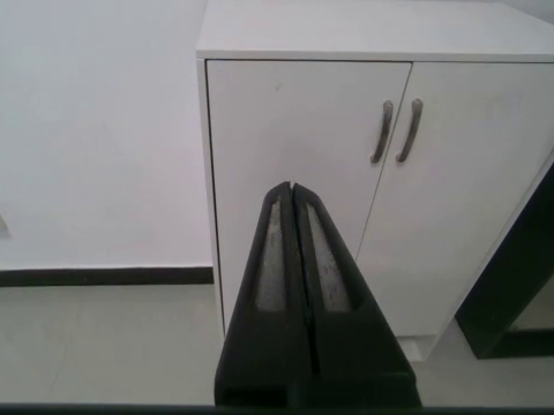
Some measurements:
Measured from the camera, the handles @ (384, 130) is nineteen inches away.
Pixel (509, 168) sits twenty-two inches from the camera.
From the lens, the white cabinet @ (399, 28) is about nineteen inches away.
